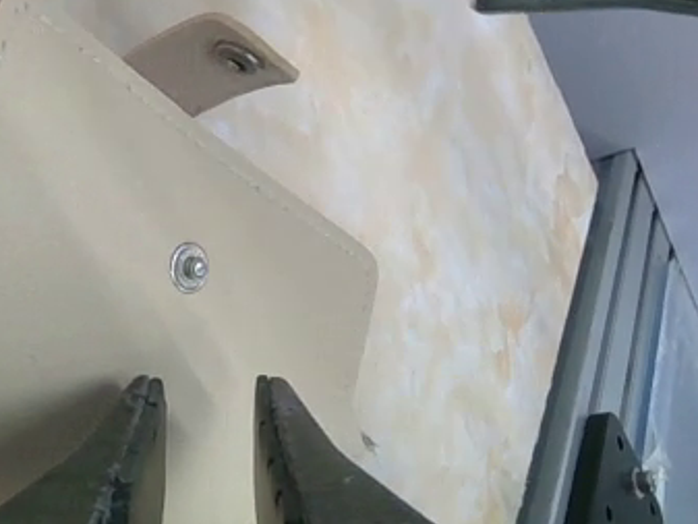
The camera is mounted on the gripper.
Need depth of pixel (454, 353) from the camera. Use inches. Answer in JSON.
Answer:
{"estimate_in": 12.3}
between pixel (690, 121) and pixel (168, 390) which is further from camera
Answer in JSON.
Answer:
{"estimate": "pixel (690, 121)"}
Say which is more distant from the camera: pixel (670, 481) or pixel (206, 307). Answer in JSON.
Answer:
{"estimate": "pixel (670, 481)"}
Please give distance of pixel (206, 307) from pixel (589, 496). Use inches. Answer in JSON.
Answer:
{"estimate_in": 9.9}
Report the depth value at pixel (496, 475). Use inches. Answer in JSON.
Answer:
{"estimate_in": 12.6}
